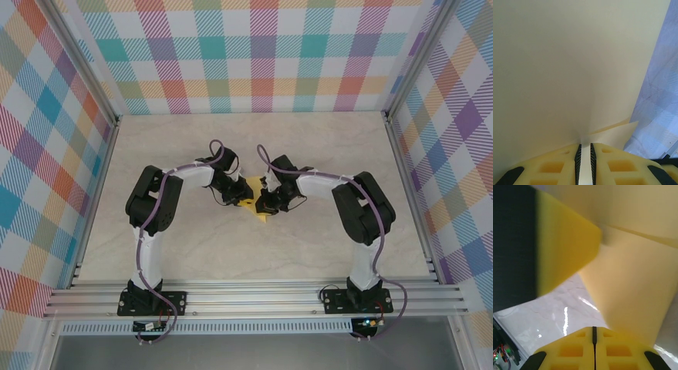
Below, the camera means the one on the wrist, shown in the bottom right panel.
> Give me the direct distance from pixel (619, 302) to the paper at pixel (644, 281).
Roughly 2.2 cm
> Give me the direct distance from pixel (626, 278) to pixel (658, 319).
Roughly 2.8 cm
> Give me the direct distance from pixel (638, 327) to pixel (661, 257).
Roughly 4.5 cm
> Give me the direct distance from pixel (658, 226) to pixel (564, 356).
Roughly 7.2 cm
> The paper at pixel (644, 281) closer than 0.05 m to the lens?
No
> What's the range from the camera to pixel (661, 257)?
Roughly 6.7 cm
